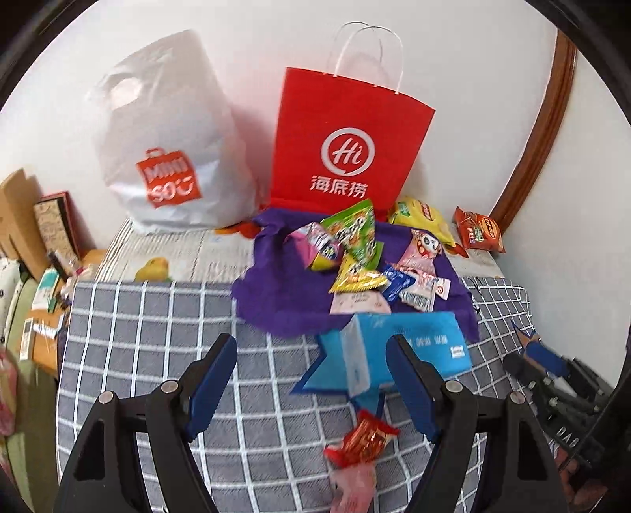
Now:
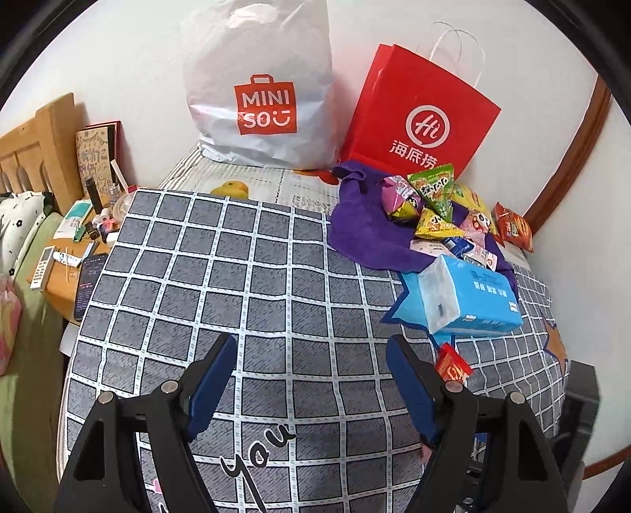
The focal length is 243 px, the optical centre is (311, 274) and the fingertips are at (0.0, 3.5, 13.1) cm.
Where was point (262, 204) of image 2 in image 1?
[175, 285]
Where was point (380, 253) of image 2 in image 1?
[284, 324]
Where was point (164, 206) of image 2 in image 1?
[97, 299]
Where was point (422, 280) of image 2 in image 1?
[344, 339]
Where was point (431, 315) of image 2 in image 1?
[350, 378]
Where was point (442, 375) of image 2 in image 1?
[352, 447]
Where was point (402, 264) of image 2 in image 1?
[312, 330]
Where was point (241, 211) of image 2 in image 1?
[157, 296]
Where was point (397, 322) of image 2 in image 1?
[308, 392]
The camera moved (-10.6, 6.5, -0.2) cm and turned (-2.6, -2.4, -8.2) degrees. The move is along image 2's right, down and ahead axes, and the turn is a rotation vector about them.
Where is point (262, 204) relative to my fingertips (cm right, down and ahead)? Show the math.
Match in image 1: (175, 285)
Lens distortion: too large to triangulate
Depth by eye ≈ 29.4 cm
Right of the camera ≈ -6.2 cm
Down from the camera ≈ -8.9 cm
From the fingertips = (right, down, depth) - fingertips = (-6.2, -8.9, 29.4) - (0.0, 3.5, 13.1) = (-6.2, -12.4, 16.3) cm
Between the fingers? no
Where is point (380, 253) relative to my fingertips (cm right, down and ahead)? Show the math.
Match in image 1: (284, 324)
Lens distortion: small
Without the rotation = (284, 324) rotated by (2.6, 2.4, 8.2) degrees = (288, 309)
Disparity in x = 288 - 380 = -92 px
Pixels from centre = 288 - 311 = -23 px
Depth = (focal length × move right - pixels from centre × move ahead) / disparity = (243 × (-10.6) - (-23) × (-0.2)) / (-92) = (-2575.8 - 4.6) / (-92) = -2580.4 / (-92) = 28.0 cm
Right of the camera ≈ 8.2 cm
Down from the camera ≈ -2.5 cm
From the fingertips = (right, down, depth) - fingertips = (8.2, -2.5, 28.0) - (0.0, 3.5, 13.1) = (8.2, -6.0, 14.9) cm
Between the fingers? no
